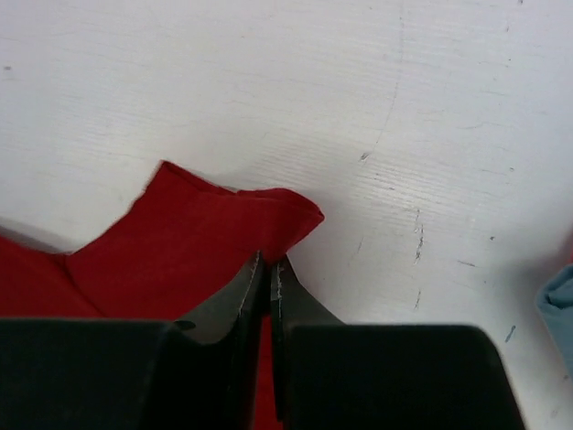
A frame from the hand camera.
(1) What's the distance to the spot at <199, 288> from the camera position? Give it in centimeters. Answer in JSON.
Solution: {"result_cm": 24.5}
(2) In this picture, how far from the camera is the spot at <6, 263>? Give it in centimeters. Answer in JSON.
Solution: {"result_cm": 26.6}
(3) How far does the spot at <6, 263> sit from the spot at <523, 15>? Give it in centimeters. Answer in JSON.
Solution: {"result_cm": 39.0}
